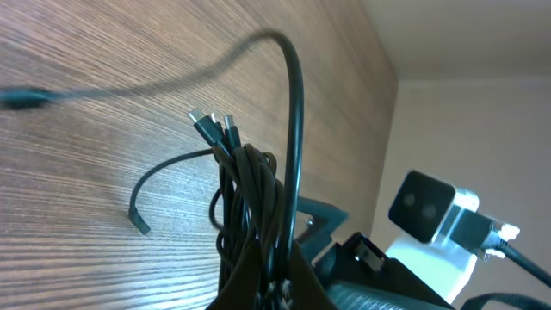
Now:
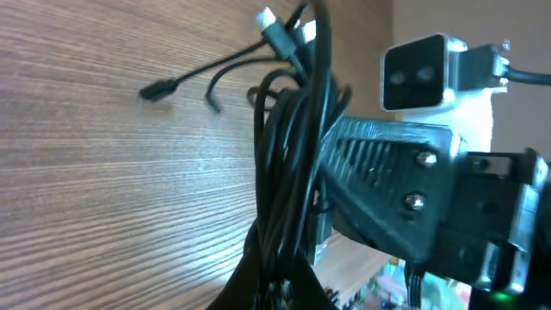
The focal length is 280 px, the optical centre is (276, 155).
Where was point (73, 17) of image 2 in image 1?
[144, 58]
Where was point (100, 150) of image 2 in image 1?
[123, 174]
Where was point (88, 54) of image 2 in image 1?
[144, 90]
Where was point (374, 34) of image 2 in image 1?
[376, 125]
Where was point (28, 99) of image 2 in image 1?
[83, 116]
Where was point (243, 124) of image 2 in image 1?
hidden
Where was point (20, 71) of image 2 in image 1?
[86, 91]
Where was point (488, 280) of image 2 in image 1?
out of view
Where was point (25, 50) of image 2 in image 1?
[97, 75]
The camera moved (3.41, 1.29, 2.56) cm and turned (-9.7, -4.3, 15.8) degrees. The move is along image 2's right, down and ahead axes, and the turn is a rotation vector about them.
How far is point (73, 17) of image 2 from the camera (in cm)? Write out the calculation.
Match in image 1: (144, 58)
Lens distortion: small
Corrected for the turn = (144, 58) rotated by (9.7, 4.3, -15.8) degrees = (133, 46)
Disparity in x = 133 - 73 = 60 px
Pixels from centre = 133 - 276 = -143 px
Depth = (focal length * move right - pixels from centre * move ahead) / disparity = (280 * 3.41 - (-143) * 2.56) / 60 = (954.8 - (-366.08)) / 60 = 1320.88 / 60 = 22.0 cm
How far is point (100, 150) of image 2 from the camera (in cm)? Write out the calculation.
Match in image 1: (123, 174)
Lens distortion: small
Corrected for the turn = (123, 174) rotated by (9.7, 4.3, -15.8) degrees = (154, 164)
Disparity in x = 154 - 100 = 54 px
Pixels from centre = 154 - 276 = -122 px
Depth = (focal length * move right - pixels from centre * move ahead) / disparity = (280 * 3.41 - (-122) * 2.56) / 54 = (954.8 - (-312.32)) / 54 = 1267.12 / 54 = 23.5 cm
